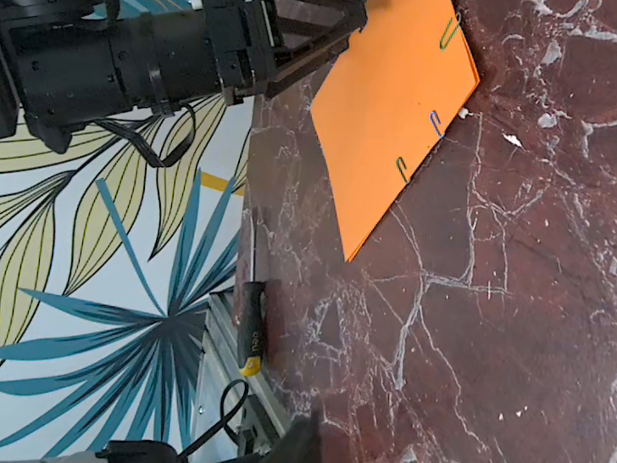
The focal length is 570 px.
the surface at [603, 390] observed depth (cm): 24
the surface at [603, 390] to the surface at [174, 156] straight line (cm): 62
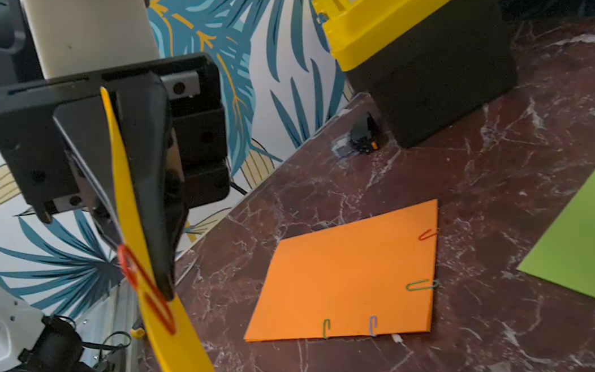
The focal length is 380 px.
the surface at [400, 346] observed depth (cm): 33
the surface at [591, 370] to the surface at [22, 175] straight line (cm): 34
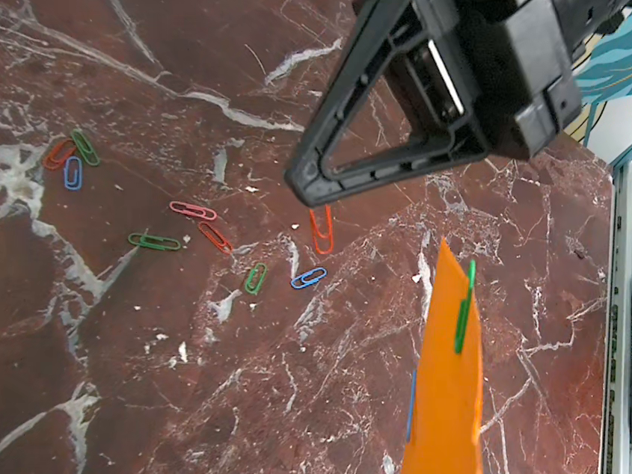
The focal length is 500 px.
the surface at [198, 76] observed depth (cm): 47
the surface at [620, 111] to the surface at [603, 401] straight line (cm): 40
